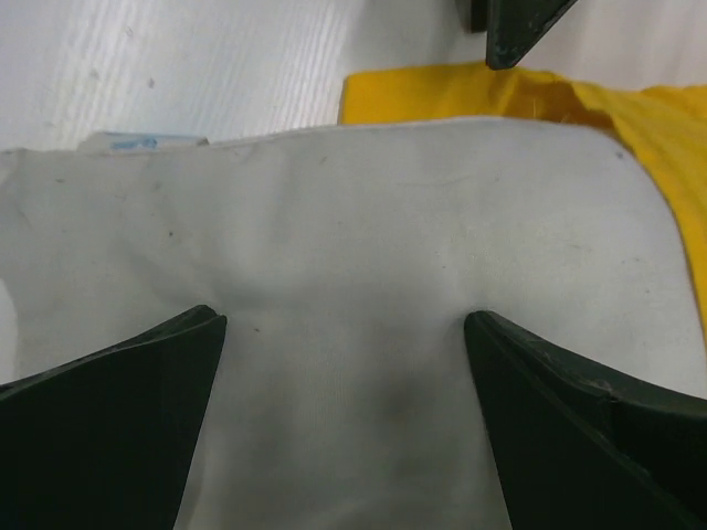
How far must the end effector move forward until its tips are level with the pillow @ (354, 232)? ~22 mm
